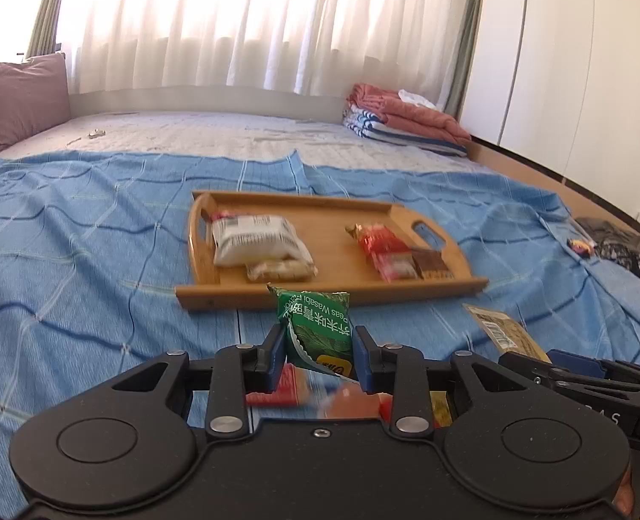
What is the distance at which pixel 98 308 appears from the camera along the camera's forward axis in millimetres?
241

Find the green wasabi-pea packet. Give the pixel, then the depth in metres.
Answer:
(317,328), 0.144 metres

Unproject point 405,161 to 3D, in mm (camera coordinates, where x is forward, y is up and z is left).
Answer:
(1065, 351, -305)

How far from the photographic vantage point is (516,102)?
1.074 m

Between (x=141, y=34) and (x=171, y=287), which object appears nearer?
(x=171, y=287)

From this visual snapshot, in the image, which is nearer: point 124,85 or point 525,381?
point 525,381

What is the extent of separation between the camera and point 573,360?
0.181 m

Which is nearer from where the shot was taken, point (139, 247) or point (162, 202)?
point (139, 247)

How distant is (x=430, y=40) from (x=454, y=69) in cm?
22.6

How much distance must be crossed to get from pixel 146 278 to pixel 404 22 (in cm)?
180.6

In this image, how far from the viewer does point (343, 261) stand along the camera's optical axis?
0.393 meters

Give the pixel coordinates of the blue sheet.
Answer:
(89, 242)

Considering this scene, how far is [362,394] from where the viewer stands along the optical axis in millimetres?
197

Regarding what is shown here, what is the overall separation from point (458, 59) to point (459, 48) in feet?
0.242

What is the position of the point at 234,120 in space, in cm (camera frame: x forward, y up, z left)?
(127.6, 61.6, 37.7)

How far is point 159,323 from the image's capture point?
232 millimetres

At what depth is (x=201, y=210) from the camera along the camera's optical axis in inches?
15.38

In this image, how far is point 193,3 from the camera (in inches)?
41.69

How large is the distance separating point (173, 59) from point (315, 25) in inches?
28.25
